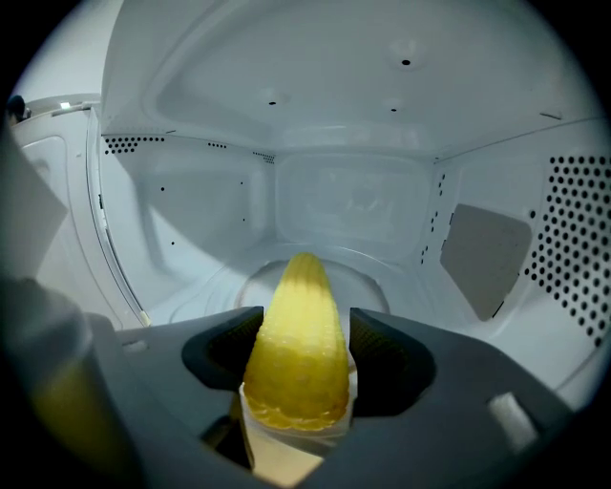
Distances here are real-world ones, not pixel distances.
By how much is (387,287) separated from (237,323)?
0.177m

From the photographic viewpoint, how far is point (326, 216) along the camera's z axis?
25.4 cm

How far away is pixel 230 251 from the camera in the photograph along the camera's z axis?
220 mm

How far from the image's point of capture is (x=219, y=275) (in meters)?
0.181

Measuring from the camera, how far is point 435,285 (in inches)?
5.03

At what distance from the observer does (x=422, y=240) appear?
18.6 centimetres

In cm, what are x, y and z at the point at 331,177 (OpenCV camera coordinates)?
(4.4, -10.6, 22.8)

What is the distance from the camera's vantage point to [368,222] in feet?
0.742

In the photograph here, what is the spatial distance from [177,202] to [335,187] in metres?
0.230

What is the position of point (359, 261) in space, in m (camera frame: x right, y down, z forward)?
(0.086, 0.033, 0.221)

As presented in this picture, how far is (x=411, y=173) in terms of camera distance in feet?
0.577

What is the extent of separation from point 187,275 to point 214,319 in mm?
134

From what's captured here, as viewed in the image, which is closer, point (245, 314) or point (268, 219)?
point (245, 314)

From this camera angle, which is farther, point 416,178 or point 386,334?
point 416,178

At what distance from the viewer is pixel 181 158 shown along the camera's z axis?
121 mm

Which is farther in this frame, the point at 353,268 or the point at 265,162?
the point at 265,162

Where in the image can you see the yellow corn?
(298, 345)

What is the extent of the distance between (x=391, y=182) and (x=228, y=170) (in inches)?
9.81
